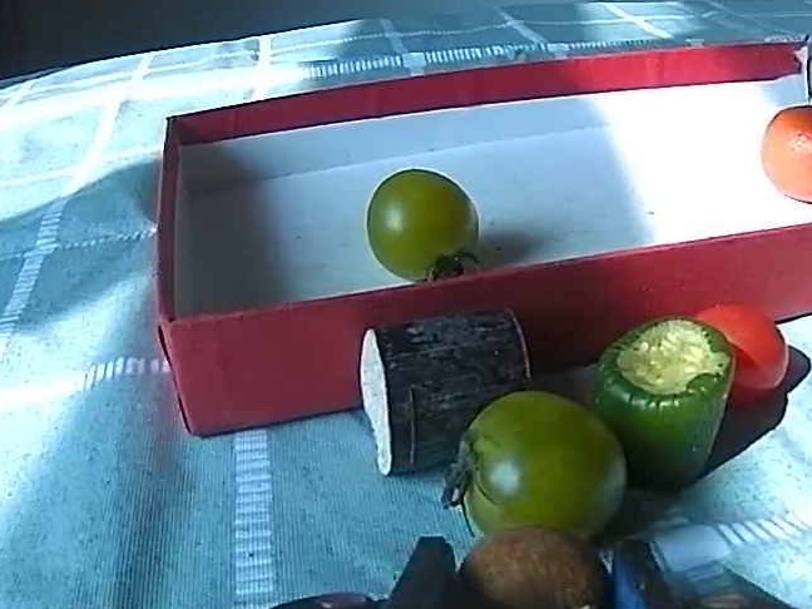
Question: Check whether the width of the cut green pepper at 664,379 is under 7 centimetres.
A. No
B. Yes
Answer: B.

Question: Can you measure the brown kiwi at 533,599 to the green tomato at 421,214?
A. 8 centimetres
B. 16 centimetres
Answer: B.

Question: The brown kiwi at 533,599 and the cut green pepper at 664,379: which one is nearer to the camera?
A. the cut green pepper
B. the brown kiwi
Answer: B.

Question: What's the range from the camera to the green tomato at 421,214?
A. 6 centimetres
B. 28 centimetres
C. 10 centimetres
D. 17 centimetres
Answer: B.

